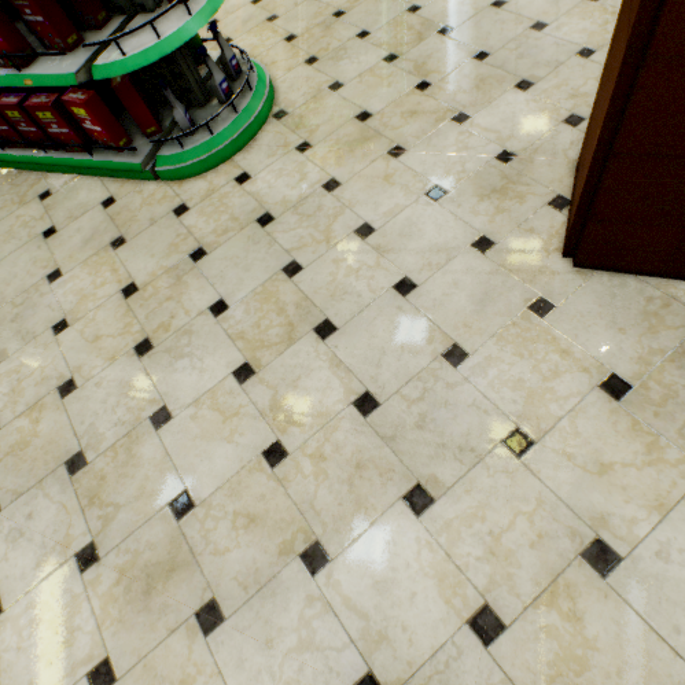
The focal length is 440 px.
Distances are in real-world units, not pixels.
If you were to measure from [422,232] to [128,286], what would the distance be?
1713 millimetres

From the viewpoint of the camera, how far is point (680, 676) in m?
1.28

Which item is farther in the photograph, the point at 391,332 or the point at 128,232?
the point at 128,232

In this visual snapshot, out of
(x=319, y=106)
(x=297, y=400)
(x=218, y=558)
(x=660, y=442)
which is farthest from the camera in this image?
(x=319, y=106)

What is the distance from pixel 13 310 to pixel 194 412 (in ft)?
5.09

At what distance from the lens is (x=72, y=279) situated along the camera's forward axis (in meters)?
2.73

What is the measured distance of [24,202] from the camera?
3265 mm

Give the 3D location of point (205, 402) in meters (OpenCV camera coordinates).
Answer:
(-0.65, 0.28, 2.09)

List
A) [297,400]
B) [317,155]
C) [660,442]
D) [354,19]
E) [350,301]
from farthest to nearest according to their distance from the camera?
1. [354,19]
2. [317,155]
3. [350,301]
4. [297,400]
5. [660,442]

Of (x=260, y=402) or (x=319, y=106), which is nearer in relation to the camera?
(x=260, y=402)

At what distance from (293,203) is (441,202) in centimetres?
87

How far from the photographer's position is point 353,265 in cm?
228

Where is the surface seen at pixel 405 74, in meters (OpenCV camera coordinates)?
(0.43, -1.82, 2.96)

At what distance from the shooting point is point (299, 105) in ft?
10.1

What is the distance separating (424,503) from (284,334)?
40.0 inches

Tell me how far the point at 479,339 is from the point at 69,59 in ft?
8.93

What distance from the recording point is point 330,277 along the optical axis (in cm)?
227

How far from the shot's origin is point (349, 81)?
306cm

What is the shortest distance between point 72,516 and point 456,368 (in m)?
1.81

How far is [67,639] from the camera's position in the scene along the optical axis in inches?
68.1

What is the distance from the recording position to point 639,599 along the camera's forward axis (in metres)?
1.38

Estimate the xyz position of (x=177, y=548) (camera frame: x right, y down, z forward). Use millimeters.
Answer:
(-664, 829, 1796)
